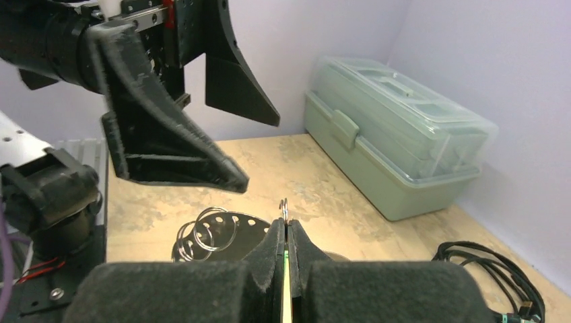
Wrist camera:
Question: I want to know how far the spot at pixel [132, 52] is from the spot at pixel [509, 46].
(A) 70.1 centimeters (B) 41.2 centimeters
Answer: A

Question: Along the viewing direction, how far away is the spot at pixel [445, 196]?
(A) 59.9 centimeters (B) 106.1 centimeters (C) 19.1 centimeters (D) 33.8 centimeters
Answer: A

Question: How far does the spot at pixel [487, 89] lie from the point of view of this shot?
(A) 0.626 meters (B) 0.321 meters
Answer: A

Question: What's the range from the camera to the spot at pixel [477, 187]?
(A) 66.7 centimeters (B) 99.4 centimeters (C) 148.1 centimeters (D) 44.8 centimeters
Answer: A

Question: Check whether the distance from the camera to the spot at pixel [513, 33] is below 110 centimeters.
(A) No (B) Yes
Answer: B

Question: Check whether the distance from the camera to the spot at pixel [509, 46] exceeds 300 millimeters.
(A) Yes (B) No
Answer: A

